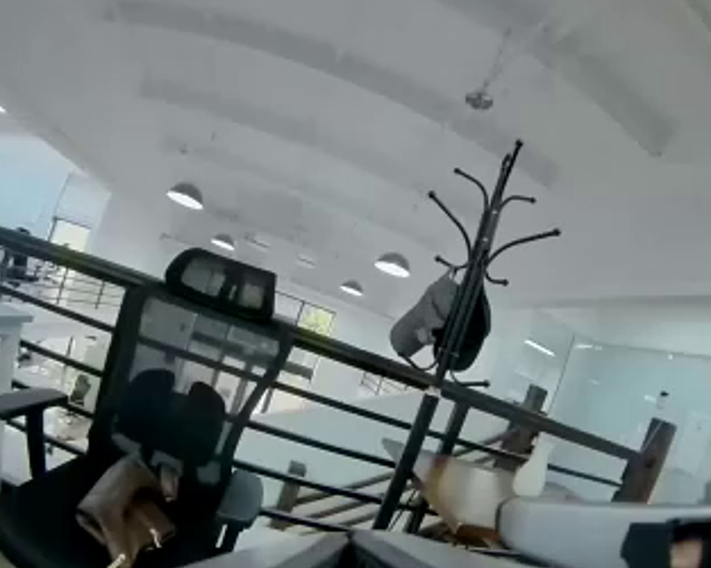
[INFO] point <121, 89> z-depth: 362.0 cm.
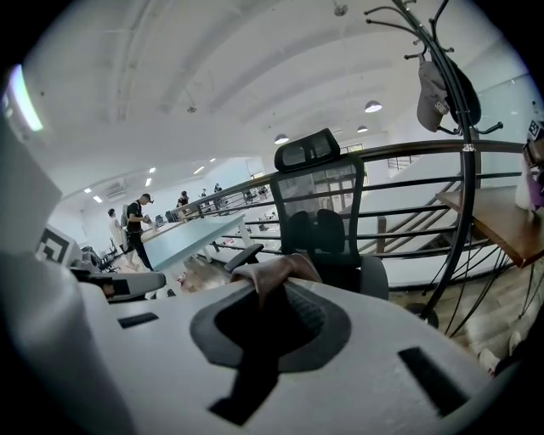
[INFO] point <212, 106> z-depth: 279.9 cm.
